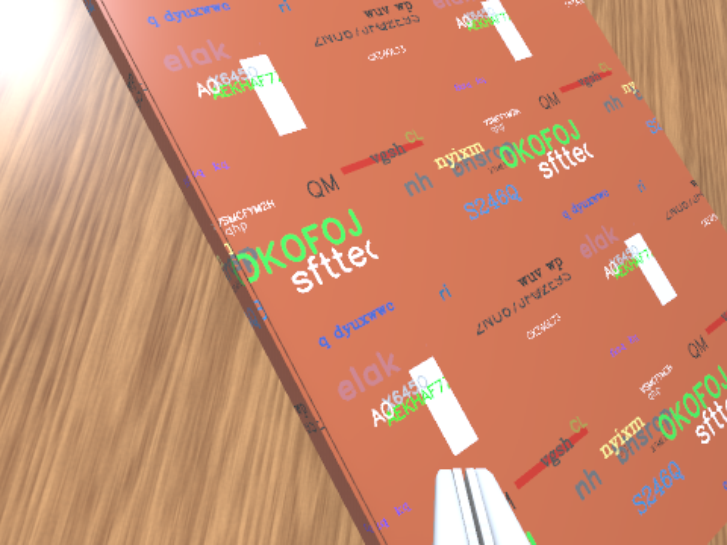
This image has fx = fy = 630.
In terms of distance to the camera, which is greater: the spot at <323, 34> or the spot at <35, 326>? spot at <323, 34>
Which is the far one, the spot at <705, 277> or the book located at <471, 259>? spot at <705, 277>
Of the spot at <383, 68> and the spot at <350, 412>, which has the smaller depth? spot at <350, 412>
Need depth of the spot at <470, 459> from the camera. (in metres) 0.151
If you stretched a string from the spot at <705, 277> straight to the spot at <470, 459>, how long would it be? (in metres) 0.110
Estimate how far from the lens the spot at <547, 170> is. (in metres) 0.193
